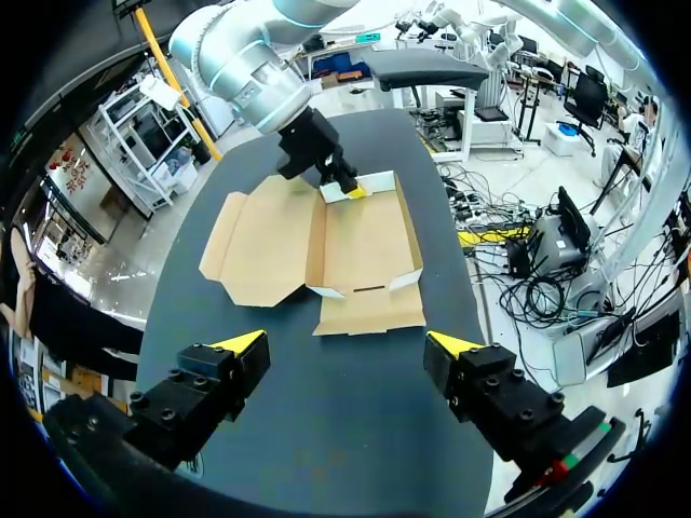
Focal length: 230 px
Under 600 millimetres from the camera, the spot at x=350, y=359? yep
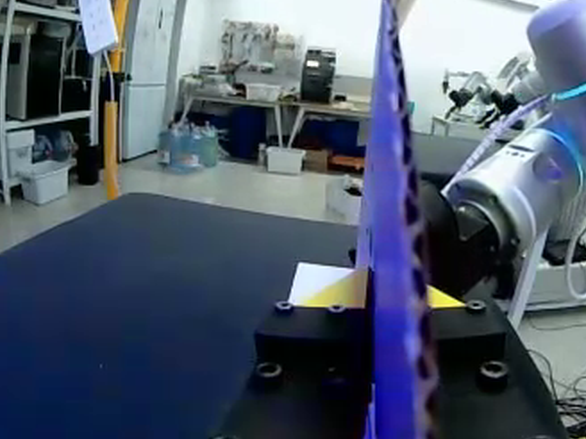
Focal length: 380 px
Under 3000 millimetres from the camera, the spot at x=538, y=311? yep
